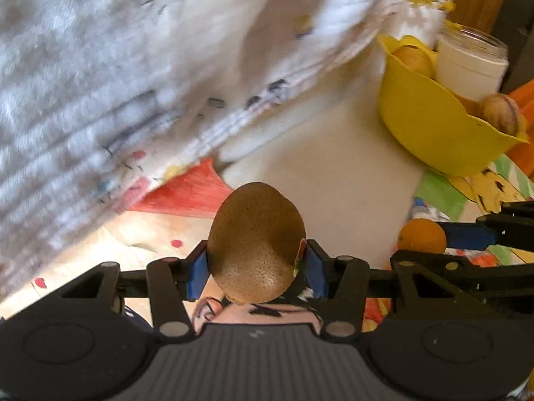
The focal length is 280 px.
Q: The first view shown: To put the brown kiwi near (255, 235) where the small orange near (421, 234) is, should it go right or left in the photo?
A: right
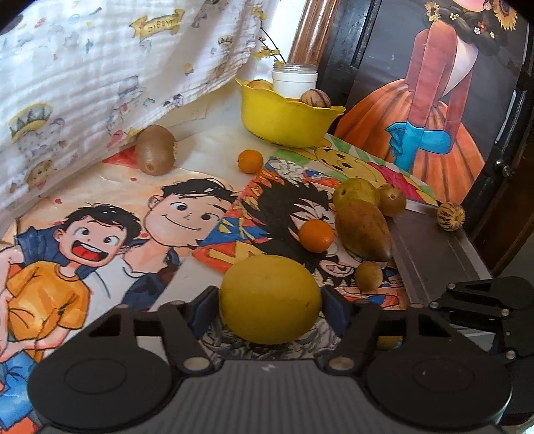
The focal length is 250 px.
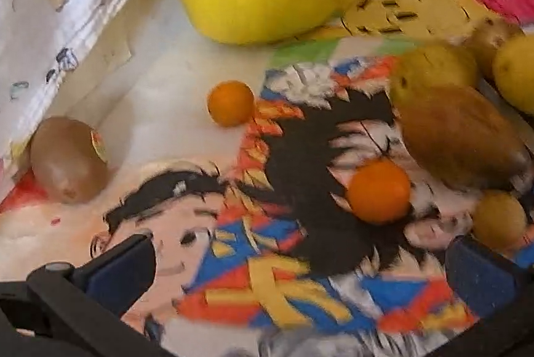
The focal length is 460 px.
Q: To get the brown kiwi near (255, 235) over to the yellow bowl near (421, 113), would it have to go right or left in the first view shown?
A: right
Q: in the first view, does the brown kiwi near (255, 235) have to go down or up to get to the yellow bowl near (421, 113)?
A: up
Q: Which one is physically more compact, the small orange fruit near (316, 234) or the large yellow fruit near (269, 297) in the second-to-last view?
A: small orange fruit
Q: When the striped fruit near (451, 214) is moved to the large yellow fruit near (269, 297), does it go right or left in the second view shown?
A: left
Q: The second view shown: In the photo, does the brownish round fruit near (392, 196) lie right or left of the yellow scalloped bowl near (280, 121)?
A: right
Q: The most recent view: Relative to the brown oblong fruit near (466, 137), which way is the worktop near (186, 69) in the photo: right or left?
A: left
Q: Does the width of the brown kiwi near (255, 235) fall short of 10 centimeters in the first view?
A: Yes
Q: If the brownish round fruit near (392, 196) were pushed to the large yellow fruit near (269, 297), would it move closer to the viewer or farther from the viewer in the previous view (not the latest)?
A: closer
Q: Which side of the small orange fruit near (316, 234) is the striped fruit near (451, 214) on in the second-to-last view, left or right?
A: right
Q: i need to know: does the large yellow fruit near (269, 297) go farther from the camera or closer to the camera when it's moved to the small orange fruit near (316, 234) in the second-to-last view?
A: farther
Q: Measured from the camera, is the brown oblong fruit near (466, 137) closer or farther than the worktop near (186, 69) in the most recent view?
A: closer
